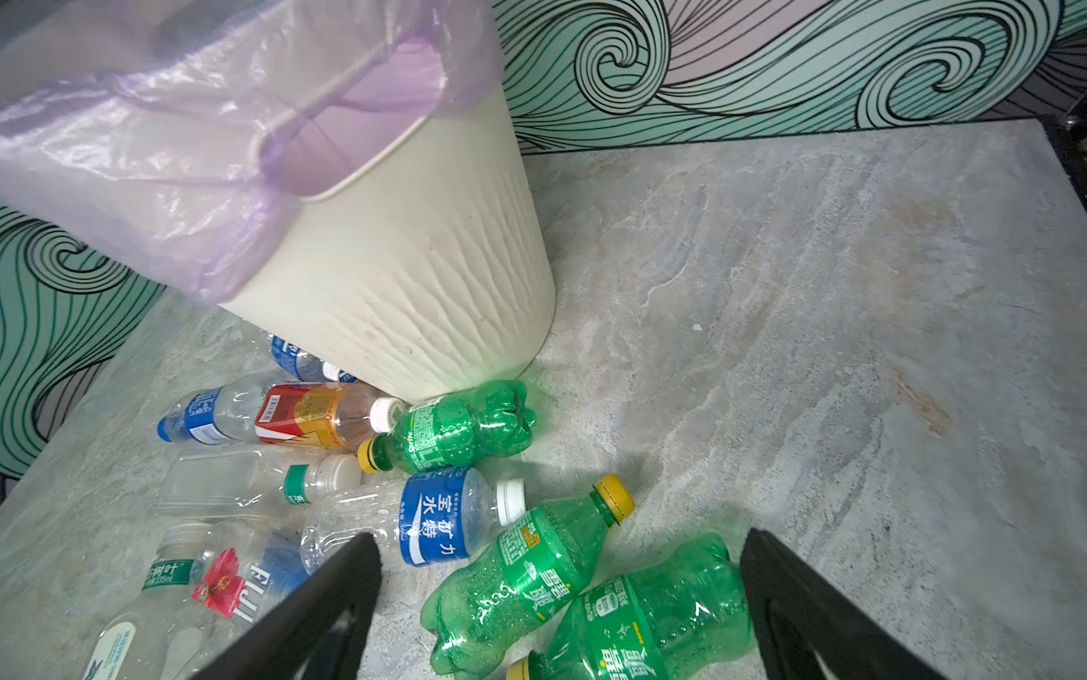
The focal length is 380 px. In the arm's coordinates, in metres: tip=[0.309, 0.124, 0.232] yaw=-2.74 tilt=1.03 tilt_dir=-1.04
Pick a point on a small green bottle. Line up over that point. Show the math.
Small green bottle: at (662, 621)
Going straight down, the gripper lands at: (621, 574)
Gap right in the picture ≈ 0.026 m
Gap up in the picture ≈ -0.024 m
Picture right, in the arm's axes = (cos(yaw), sin(yaw)) = (cos(-2.74), sin(-2.74)) = (-0.920, -0.391)
Picture up, in the arm's axes = (-sin(yaw), cos(yaw)) = (0.391, -0.920)
Move = gap right × picture right + gap up × picture up = 0.026 × (-0.920, -0.391) + (-0.024) × (0.391, -0.920) = (-0.033, 0.012) m
Goal = tip + move = (0.309, 0.124) + (-0.033, 0.012) = (0.276, 0.136) m
Length of the move = √((-0.033)² + 0.012²) = 0.035 m
Lined up to begin with (within 0.02 m)? 0.035 ≥ 0.02, so no
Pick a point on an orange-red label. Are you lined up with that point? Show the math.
Orange-red label: at (296, 419)
Going straight down, the gripper lands at: (621, 574)
Gap right in the picture ≈ -0.284 m
Gap up in the picture ≈ 0.119 m
Picture right, in the arm's axes = (cos(yaw), sin(yaw)) = (cos(-2.74), sin(-2.74)) = (-0.920, -0.391)
Picture up, in the arm's axes = (-sin(yaw), cos(yaw)) = (0.391, -0.920)
Move = gap right × picture right + gap up × picture up = -0.284 × (-0.920, -0.391) + 0.119 × (0.391, -0.920) = (0.308, 0.002) m
Goal = tip + move = (0.309, 0.124) + (0.308, 0.002) = (0.617, 0.126) m
Length of the move = √(0.308² + 0.002²) = 0.308 m
Lined up (within 0.02 m)? 0.308 ≥ 0.02, so no
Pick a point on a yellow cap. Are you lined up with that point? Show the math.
Yellow cap: at (609, 487)
Going straight down, the gripper lands at: (621, 574)
Gap right in the picture ≈ 0.000 m
Gap up in the picture ≈ 0.050 m
Picture right, in the arm's axes = (cos(yaw), sin(yaw)) = (cos(-2.74), sin(-2.74)) = (-0.920, -0.391)
Picture up, in the arm's axes = (-sin(yaw), cos(yaw)) = (0.391, -0.920)
Move = gap right × picture right + gap up × picture up = 0.000 × (-0.920, -0.391) + 0.050 × (0.391, -0.920) = (0.020, -0.046) m
Goal = tip + move = (0.309, 0.124) + (0.020, -0.046) = (0.329, 0.078) m
Length of the move = √(0.020² + (-0.046)²) = 0.050 m
Lined up (within 0.02 m)? 0.050 ≥ 0.02, so no
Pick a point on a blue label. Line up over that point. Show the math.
Blue label: at (432, 534)
Going straight down, the gripper lands at: (621, 574)
Gap right in the picture ≈ -0.128 m
Gap up in the picture ≈ 0.024 m
Picture right, in the arm's axes = (cos(yaw), sin(yaw)) = (cos(-2.74), sin(-2.74)) = (-0.920, -0.391)
Picture up, in the arm's axes = (-sin(yaw), cos(yaw)) = (0.391, -0.920)
Move = gap right × picture right + gap up × picture up = -0.128 × (-0.920, -0.391) + 0.024 × (0.391, -0.920) = (0.127, 0.028) m
Goal = tip + move = (0.309, 0.124) + (0.127, 0.028) = (0.436, 0.152) m
Length of the move = √(0.127² + 0.028²) = 0.130 m
Lined up to begin with (within 0.02 m)? 0.130 ≥ 0.02, so no
